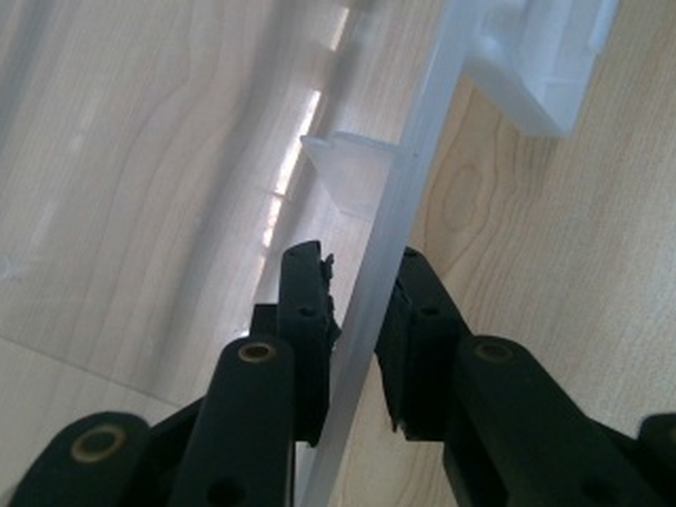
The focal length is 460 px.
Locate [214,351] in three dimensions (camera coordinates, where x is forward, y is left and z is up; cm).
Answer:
(17.5, 4.8, -3.8)

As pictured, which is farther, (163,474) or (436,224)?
(436,224)

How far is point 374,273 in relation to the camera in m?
0.09

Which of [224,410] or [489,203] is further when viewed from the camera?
[489,203]

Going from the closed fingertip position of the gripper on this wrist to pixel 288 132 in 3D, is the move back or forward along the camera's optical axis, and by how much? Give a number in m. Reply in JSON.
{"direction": "forward", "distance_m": 0.066}

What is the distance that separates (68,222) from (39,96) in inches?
2.29

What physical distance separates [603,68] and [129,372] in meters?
0.21

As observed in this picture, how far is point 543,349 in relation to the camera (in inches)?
6.62

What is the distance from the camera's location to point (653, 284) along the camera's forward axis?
6.59 inches

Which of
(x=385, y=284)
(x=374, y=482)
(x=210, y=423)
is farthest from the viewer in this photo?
(x=374, y=482)

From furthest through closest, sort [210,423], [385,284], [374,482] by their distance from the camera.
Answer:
[374,482] > [385,284] > [210,423]

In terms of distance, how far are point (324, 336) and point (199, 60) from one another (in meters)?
0.15

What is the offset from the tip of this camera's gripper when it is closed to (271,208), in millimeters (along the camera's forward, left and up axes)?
(64, 27, 24)

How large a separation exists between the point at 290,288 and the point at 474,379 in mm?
37

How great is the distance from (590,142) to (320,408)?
0.15 m

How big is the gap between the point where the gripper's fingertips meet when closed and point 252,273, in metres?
0.07

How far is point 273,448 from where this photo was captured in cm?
5.4

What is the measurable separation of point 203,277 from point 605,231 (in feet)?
0.49

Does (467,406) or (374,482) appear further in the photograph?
(374,482)

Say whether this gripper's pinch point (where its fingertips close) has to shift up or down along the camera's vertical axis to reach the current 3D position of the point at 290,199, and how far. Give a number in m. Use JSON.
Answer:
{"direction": "up", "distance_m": 0.027}

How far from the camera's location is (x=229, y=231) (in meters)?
0.18

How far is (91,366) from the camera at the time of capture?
0.18 metres

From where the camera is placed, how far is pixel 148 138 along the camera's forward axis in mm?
182

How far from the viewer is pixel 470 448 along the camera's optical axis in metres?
0.07

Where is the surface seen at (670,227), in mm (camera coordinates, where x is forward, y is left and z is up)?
(168, -115, 9)

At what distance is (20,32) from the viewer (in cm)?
18.9

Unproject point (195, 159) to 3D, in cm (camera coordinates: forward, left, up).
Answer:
(18.0, 5.8, 3.8)
